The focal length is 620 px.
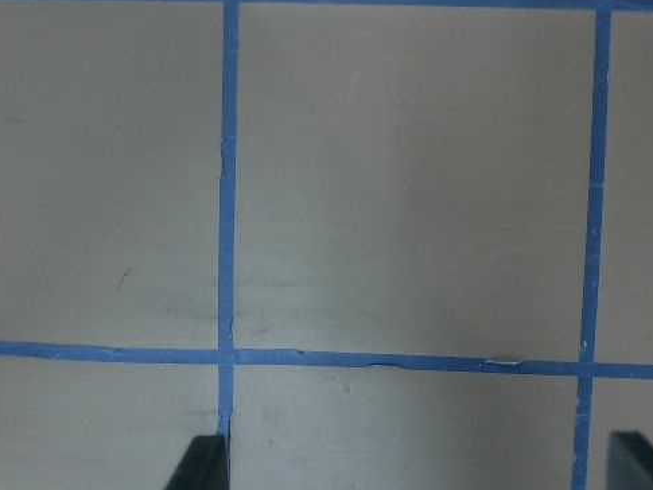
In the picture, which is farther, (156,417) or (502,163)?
(156,417)

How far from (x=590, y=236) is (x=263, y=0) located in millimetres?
263

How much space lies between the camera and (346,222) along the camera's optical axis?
412 mm

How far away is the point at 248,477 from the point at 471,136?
275 millimetres

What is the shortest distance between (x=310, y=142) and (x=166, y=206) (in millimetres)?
105

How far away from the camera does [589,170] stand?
39.4 centimetres

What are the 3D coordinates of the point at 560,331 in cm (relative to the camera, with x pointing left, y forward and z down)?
(-15.5, 40.6, 5.8)

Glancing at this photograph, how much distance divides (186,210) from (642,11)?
32.3cm

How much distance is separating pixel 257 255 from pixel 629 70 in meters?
0.270

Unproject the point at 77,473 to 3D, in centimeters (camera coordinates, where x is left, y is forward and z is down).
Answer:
(17.1, 44.6, 15.7)

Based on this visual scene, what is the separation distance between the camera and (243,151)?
1.356ft

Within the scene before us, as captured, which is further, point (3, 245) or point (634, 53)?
point (3, 245)

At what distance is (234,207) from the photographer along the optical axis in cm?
41.8

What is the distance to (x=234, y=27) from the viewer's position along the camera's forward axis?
406 mm

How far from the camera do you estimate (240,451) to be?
434 mm

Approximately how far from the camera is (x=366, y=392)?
42.2 centimetres

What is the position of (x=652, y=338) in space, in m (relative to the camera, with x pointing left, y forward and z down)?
(-0.215, 0.401, 0.062)

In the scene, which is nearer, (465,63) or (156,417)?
(465,63)

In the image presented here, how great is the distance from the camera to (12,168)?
429 mm

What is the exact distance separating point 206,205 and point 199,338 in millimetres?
90

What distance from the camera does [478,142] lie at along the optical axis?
0.399 metres
